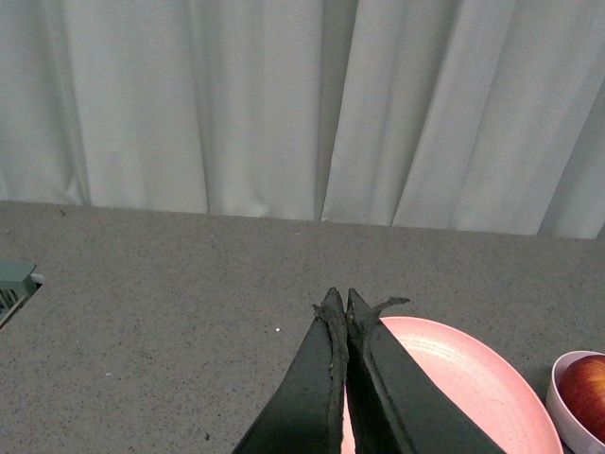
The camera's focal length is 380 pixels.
The point at [503, 45] has a depth from the camera of 514 mm.
From the lens, the point at [585, 378] is about 353 mm away.
In terms of distance to the camera, between the point at [401, 357] and the point at [137, 408] the larger belongs to the point at [137, 408].
Out of the point at [438, 393] and the point at [77, 156], closest to the camera is the point at [438, 393].
The distance from the point at [77, 156] to the point at [503, 45] is 685 mm.
